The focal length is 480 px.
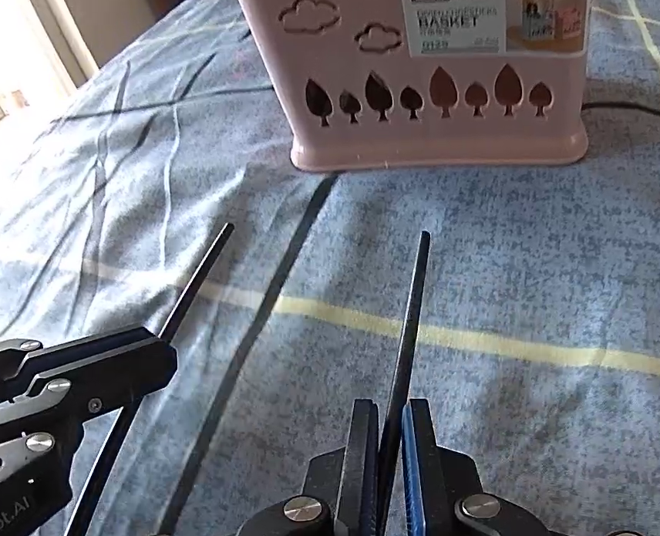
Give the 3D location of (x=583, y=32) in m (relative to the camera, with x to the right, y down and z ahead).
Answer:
(0.096, -0.095, 0.151)

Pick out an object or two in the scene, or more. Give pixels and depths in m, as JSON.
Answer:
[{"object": "pink utensil basket", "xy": [435, 47], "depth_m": 0.172}]

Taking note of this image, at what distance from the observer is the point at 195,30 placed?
460mm

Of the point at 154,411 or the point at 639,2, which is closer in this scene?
the point at 154,411

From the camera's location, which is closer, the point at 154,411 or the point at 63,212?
the point at 154,411

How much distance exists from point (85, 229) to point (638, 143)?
0.303m

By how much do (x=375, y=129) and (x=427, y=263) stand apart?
7.4cm

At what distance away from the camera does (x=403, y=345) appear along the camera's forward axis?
0.152 metres

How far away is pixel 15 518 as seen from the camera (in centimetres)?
7.8

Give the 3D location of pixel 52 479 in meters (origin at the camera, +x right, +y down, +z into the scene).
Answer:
(-0.069, 0.049, 0.092)

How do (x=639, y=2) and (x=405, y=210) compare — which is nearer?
(x=405, y=210)

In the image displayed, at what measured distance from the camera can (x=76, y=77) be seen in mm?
1279

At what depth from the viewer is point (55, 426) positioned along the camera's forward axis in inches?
4.30

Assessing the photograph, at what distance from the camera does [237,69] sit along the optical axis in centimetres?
33.6

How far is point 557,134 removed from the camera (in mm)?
189

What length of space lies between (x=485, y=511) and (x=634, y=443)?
7.3 cm

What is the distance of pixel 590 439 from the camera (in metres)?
0.117

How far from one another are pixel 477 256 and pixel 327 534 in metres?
0.124
